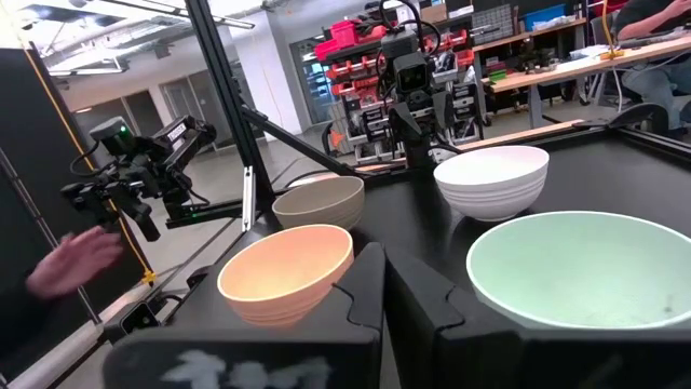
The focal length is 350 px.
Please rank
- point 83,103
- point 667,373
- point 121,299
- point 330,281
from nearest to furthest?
point 667,373 → point 330,281 → point 121,299 → point 83,103

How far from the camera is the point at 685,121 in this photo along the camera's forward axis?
1.86m

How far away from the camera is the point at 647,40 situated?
1.56 meters

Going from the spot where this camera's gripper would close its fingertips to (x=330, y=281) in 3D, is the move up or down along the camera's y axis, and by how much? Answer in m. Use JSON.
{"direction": "down", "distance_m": 0.064}

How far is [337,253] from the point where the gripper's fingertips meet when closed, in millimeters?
299

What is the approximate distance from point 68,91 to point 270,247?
4.45m

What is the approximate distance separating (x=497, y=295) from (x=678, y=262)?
122 millimetres

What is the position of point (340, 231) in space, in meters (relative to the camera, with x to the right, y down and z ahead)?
(-0.007, 0.043, 0.400)

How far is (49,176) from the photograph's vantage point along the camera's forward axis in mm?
1646

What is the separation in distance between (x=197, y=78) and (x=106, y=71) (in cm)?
91.6

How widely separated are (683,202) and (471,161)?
255 millimetres

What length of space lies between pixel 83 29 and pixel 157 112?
1.02 m

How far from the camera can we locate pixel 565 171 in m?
0.57

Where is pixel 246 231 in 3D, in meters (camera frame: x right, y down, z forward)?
(-0.196, 0.073, 0.678)

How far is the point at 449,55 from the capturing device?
5.487 ft

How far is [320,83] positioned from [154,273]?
9.361 ft

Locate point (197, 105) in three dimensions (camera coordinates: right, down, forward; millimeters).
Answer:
(-1758, -1046, 4050)

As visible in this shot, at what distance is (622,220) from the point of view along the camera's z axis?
0.916 feet

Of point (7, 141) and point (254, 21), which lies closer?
point (7, 141)

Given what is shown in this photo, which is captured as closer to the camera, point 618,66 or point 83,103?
point 618,66

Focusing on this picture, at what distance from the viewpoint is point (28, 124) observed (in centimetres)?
160.5

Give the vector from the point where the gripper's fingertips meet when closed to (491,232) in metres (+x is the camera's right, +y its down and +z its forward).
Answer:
(0.124, 0.017, 0.210)

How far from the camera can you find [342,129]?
2.06 metres

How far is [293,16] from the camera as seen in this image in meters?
4.02

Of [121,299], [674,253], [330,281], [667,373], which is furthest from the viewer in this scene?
[121,299]

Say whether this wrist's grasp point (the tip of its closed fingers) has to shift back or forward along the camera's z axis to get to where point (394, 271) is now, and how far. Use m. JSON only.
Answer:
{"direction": "back", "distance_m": 0.027}

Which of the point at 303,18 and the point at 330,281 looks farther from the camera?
the point at 303,18
